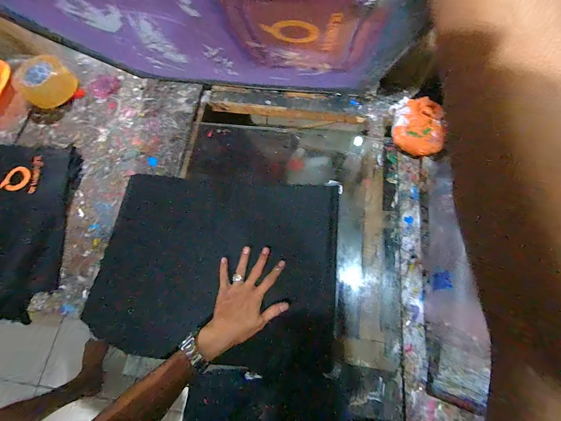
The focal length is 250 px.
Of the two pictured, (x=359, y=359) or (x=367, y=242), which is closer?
(x=359, y=359)

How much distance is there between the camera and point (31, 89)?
615 millimetres

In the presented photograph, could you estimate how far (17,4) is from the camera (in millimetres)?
315

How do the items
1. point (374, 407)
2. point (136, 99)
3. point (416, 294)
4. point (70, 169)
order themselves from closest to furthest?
point (374, 407), point (416, 294), point (70, 169), point (136, 99)

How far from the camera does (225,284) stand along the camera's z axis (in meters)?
0.482

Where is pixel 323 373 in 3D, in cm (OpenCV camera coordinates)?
(7.9, 29.9, 45.4)

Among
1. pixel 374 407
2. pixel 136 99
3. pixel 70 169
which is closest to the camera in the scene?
pixel 374 407

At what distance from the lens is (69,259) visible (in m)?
0.526

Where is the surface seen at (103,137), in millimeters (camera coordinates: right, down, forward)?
(-443, -184, 620)

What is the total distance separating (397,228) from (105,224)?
0.639m

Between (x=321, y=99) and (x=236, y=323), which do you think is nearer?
(x=236, y=323)

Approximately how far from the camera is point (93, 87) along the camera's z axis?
26.18 inches

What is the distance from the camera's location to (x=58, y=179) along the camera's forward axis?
1.911 feet

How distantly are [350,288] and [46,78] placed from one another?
0.894m

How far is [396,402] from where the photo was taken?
422 mm

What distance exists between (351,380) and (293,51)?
553 millimetres

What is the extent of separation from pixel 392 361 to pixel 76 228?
0.696m

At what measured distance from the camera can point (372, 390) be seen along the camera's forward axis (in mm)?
432

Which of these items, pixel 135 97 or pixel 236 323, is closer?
pixel 236 323

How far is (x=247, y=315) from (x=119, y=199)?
395 mm

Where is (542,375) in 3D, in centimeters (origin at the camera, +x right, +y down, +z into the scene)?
(13.6, 8.6, 12.9)

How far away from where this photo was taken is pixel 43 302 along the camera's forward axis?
1.666 feet

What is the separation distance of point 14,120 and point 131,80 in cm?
30.5
